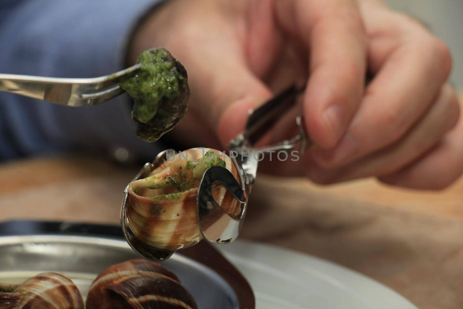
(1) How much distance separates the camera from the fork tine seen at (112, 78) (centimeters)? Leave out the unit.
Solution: 20.7
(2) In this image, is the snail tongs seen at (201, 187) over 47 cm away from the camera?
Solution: nope
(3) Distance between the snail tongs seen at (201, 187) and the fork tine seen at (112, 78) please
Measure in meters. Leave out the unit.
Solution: 0.041
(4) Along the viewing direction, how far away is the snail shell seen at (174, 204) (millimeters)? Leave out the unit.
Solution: 212
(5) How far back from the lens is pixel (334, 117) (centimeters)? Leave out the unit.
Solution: 28.7
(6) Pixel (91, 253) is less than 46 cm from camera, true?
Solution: yep
